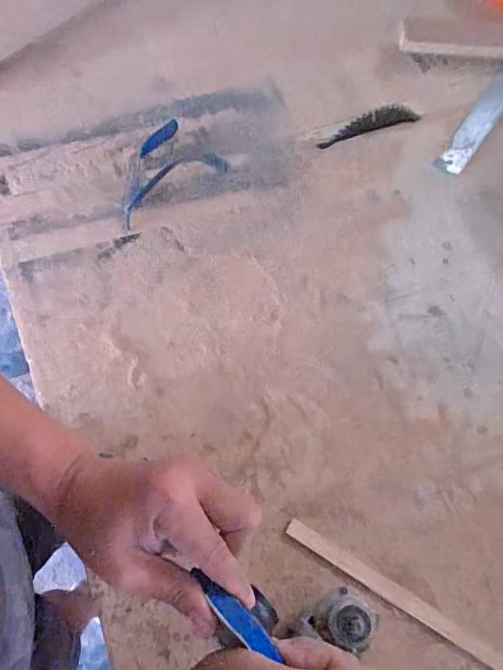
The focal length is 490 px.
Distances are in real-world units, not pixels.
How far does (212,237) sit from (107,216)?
15.0 cm

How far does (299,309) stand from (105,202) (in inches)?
12.41

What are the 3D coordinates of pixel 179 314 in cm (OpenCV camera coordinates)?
(-9.6, -2.6, 64.1)

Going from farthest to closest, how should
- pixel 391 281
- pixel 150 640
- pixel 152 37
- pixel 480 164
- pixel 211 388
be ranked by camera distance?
pixel 152 37
pixel 480 164
pixel 391 281
pixel 211 388
pixel 150 640

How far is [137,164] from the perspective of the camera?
28.55 inches

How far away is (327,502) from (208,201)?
438mm

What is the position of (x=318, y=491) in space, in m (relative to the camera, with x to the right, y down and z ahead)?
(0.075, 0.178, 0.547)

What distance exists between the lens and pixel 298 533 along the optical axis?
20.23 inches

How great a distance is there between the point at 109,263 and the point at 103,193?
4.78 inches

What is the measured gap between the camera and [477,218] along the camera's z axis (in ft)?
2.37

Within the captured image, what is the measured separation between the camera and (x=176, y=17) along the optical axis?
2.957ft

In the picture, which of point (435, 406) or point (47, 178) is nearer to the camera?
point (435, 406)

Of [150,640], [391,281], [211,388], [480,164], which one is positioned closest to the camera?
[150,640]

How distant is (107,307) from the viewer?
0.63m

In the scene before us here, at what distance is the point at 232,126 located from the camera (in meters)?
0.76

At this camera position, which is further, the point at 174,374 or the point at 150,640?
the point at 174,374

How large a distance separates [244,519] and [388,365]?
0.40 metres

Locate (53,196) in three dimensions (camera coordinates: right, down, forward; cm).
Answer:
(-28.6, -19.7, 70.6)

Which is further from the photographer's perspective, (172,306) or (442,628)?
(172,306)

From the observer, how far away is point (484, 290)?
67.1 centimetres

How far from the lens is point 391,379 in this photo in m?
0.62

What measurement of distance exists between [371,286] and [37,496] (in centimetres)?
50.0

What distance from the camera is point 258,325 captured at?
0.64 m
